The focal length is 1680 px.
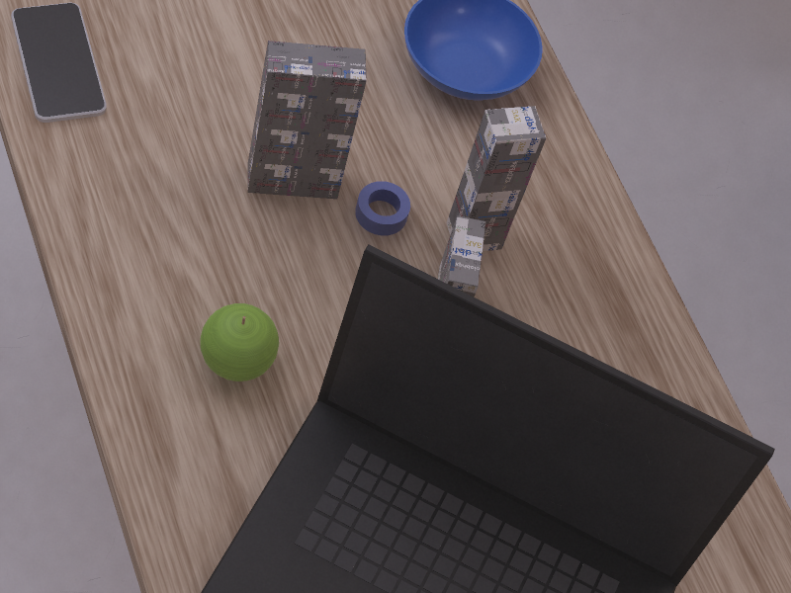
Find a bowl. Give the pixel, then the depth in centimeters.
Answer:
(473, 46), 177.6 centimeters

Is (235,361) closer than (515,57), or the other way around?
(235,361)

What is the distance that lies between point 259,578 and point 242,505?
0.07 metres

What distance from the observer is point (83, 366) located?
58.83 inches

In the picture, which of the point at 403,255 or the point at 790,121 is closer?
the point at 403,255

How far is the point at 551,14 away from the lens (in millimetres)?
2876

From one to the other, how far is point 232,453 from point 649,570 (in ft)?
1.25

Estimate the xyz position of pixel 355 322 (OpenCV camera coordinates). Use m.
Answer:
(-0.034, 0.022, 1.403)

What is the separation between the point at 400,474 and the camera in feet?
4.84

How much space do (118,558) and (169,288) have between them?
0.76 m

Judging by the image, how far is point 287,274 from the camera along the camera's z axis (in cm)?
158.5

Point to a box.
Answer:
(306, 119)

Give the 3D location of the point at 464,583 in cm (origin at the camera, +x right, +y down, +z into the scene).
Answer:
(5.9, 24.5, 143.0)

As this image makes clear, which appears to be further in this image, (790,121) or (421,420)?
(790,121)

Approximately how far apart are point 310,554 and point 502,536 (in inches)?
6.70

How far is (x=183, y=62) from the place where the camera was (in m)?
1.70

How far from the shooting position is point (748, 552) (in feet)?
4.95

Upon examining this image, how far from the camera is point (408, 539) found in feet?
4.74

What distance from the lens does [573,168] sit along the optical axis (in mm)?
1715
